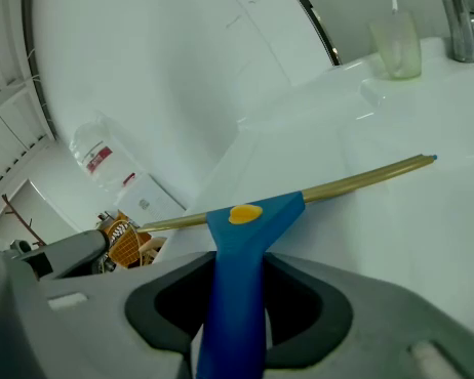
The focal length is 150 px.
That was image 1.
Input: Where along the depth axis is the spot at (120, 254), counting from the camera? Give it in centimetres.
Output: 97.0 cm
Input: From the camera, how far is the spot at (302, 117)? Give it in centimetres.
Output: 28.7 cm
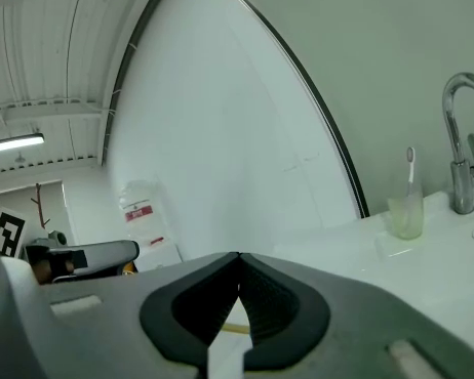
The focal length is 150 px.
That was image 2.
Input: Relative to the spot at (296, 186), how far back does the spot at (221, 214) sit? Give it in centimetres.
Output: 23.0 cm
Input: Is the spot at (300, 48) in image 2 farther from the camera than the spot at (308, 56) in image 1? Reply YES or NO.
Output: YES
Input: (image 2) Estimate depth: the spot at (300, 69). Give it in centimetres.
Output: 44.6 cm
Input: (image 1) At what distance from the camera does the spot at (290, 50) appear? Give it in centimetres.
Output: 22.7 cm
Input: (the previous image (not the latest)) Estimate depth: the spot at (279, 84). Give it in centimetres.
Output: 28.8 cm
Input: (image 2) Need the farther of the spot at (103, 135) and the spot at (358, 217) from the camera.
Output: The spot at (103, 135)
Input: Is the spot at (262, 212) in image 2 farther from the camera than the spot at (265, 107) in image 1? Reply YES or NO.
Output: YES
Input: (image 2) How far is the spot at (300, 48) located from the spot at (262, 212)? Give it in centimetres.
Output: 62.5 cm
